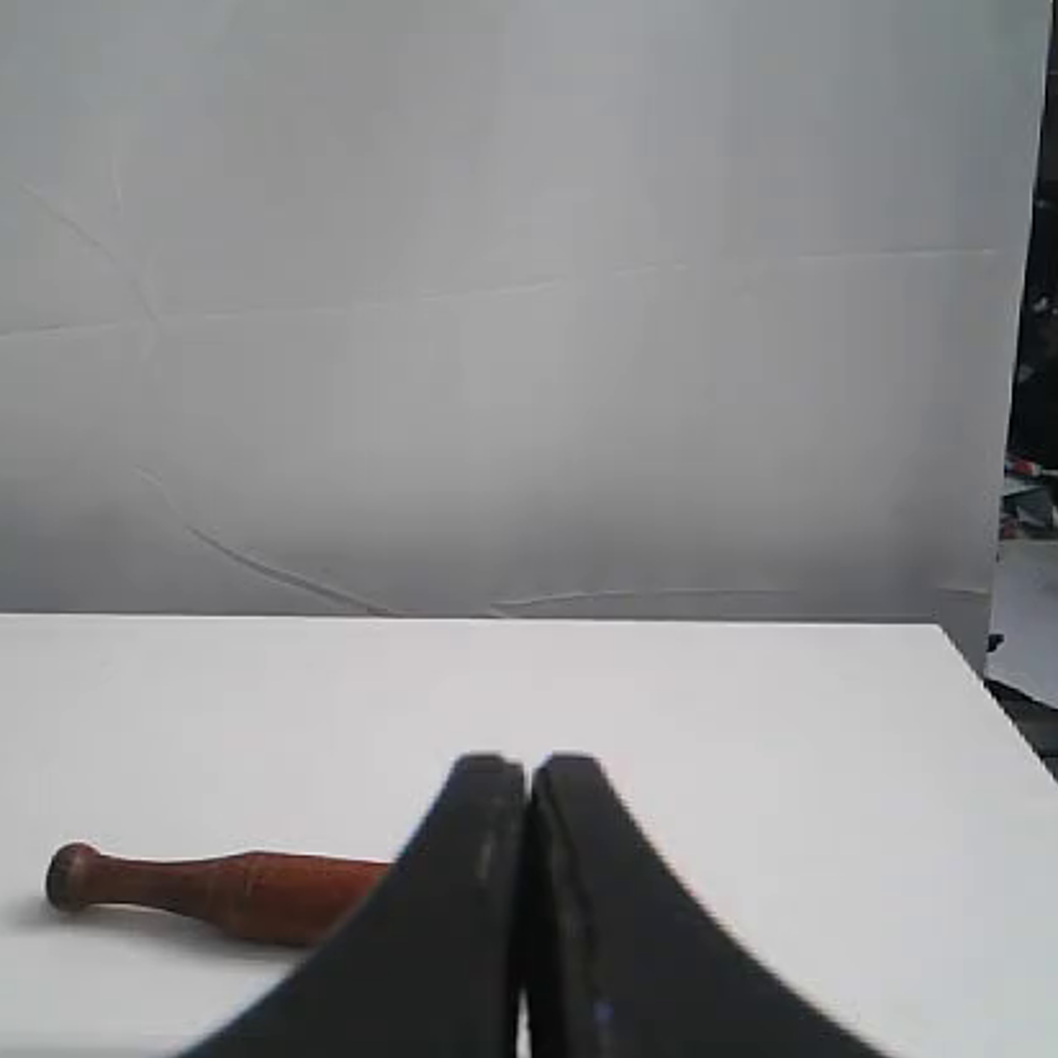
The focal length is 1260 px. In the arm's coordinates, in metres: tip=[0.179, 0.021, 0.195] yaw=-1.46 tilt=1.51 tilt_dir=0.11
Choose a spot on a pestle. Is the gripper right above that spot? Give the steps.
Pestle: pixel (216, 887)
Where the gripper would land: below the picture
Offset right in the picture ≈ -0.099 m
Offset up in the picture ≈ 0.274 m
Picture right, in the arm's axes = (cos(yaw), sin(yaw)) = (cos(-1.46), sin(-1.46)) = (0.111, -0.994)
Picture up, in the arm's axes = (-sin(yaw), cos(yaw)) = (0.994, 0.111)
Move = offset right * picture right + offset up * picture up = -0.099 * (0.111, -0.994) + 0.274 * (0.994, 0.111) = (0.261, 0.129) m
Goal = tip + move = (0.179, 0.021) + (0.261, 0.129) = (0.440, 0.150) m
Distance to move = sqrt(0.261^2 + 0.129^2) = 0.291 m
Lined up (within 0.02 m)? 0.291 >= 0.02, so no
